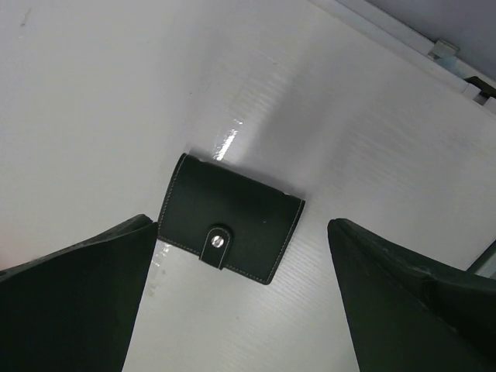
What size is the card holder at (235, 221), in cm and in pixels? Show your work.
Real size ≈ 10.6 cm
Opposite edges: (165, 195), (286, 245)
Size in pixels = √((286 − 165)² + (245 − 195)²) = 131 px
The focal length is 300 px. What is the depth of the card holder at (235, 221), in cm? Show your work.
Depth = focal length × real size / size in pixels = 300 × 10.6 / 131 = 24.3 cm
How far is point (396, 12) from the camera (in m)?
0.229
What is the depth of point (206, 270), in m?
0.285
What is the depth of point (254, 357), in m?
0.299
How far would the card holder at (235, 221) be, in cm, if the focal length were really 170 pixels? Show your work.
Depth = focal length × real size / size in pixels = 170 × 10.6 / 131 = 13.8 cm
